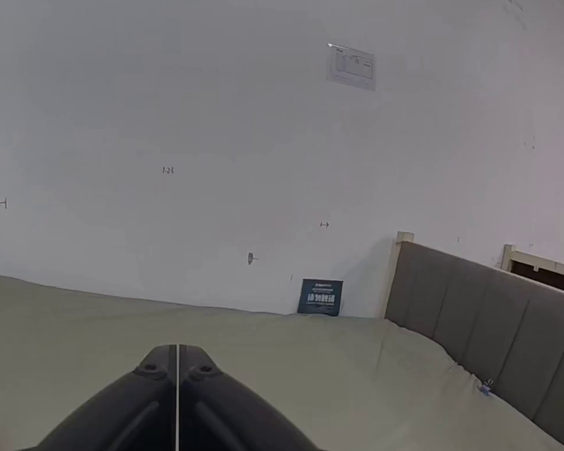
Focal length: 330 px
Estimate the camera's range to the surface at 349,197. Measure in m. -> The surface at 349,197 sits about 1.302m away.
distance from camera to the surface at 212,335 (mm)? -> The surface at 212,335 sits about 903mm away.
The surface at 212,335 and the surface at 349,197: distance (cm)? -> approx 73.6cm
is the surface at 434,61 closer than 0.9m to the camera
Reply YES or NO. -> NO.
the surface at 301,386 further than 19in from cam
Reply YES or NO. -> YES.
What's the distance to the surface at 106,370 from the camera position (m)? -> It's about 0.596m away.
